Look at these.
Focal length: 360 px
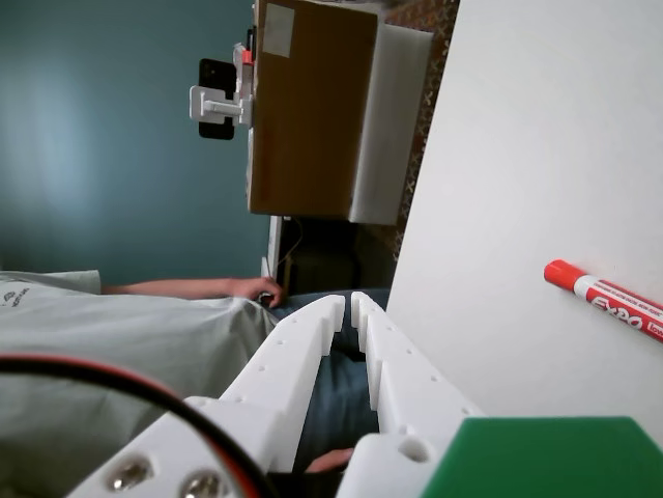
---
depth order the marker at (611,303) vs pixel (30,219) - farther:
pixel (30,219)
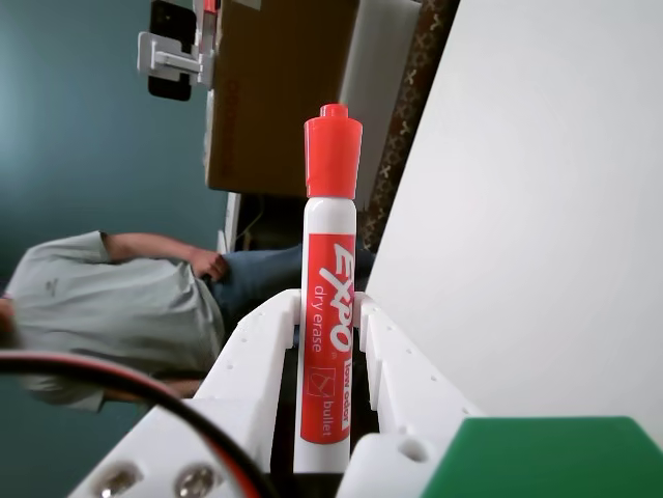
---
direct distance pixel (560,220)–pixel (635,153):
5.6 centimeters
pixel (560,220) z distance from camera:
24.2 centimeters
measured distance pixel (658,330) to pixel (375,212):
70.7 centimeters
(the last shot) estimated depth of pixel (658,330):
18.9 centimeters
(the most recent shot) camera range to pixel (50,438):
270.5 centimeters
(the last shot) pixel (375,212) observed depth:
87.8 centimeters
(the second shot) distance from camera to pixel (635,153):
20.1 centimeters
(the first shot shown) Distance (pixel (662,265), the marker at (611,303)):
3.3 centimeters
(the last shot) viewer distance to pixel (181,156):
345.0 centimeters
